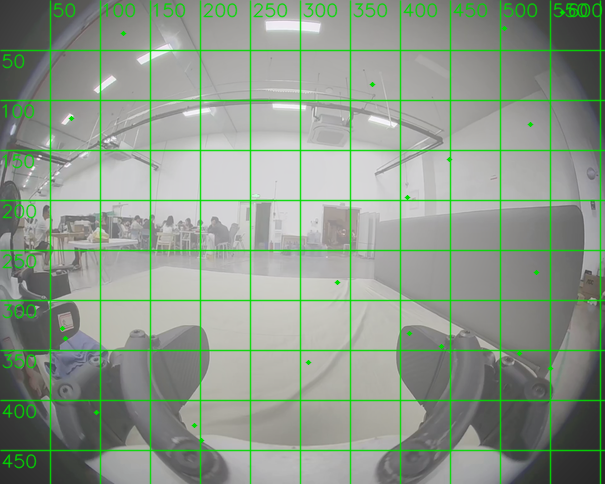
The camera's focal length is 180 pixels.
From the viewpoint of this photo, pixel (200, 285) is one hundred five centimetres away.
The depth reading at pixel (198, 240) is five hundred eleven centimetres.
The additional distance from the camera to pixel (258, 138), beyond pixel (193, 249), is one hundred forty-five centimetres.
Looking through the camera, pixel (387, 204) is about seven hundred nine centimetres away.
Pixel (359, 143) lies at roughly six hundred ninety-one centimetres from the camera.
